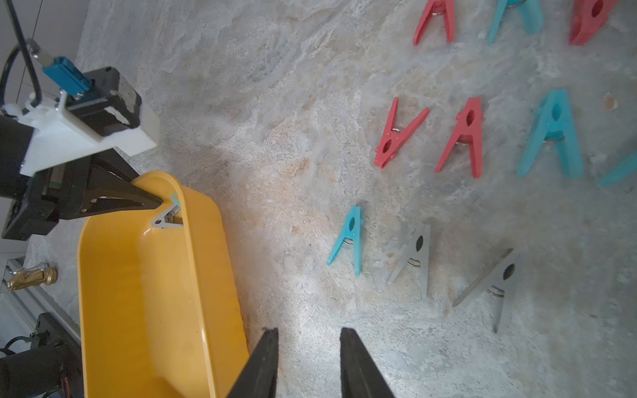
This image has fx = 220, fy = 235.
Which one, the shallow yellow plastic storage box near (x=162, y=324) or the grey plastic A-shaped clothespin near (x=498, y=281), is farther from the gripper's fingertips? the shallow yellow plastic storage box
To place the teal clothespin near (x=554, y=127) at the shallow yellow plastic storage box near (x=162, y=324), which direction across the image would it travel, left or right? left
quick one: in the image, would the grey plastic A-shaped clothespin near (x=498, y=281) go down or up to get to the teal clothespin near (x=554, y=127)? up
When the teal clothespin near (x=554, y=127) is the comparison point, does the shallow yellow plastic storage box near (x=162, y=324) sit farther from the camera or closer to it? farther
